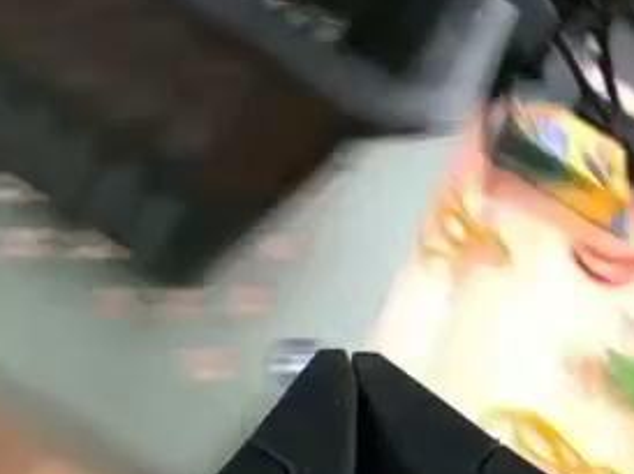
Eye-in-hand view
Question: Compute the real length of the yellow-green crayon box. Give it in mm.
Answer: 101

